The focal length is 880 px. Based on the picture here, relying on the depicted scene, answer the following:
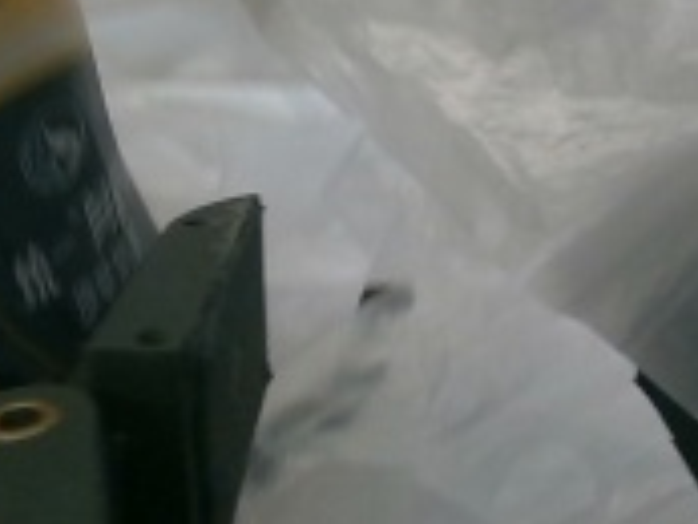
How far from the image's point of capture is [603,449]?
0.178m

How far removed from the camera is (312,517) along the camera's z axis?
17.7cm

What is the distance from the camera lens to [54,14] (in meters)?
0.125

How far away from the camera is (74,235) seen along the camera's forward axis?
0.142 m

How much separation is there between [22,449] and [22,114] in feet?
0.226

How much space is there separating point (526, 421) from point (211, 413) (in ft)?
0.393

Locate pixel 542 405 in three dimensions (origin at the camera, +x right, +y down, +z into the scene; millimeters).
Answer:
(42, 31, 188)

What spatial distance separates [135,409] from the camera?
0.251 feet

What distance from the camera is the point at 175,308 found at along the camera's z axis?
3.21 inches

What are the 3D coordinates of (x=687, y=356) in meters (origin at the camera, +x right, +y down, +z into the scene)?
(0.031, 0.009, 0.079)

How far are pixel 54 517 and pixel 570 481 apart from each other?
5.23 inches

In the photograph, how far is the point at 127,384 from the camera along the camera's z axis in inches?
2.99

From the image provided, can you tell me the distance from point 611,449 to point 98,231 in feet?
0.357

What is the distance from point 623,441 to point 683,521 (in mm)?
20

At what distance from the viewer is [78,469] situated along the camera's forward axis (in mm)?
66

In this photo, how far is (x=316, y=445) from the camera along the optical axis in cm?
18.7

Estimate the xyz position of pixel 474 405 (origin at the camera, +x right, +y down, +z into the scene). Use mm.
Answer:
(27, 31, 190)

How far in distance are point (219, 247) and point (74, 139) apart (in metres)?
0.053
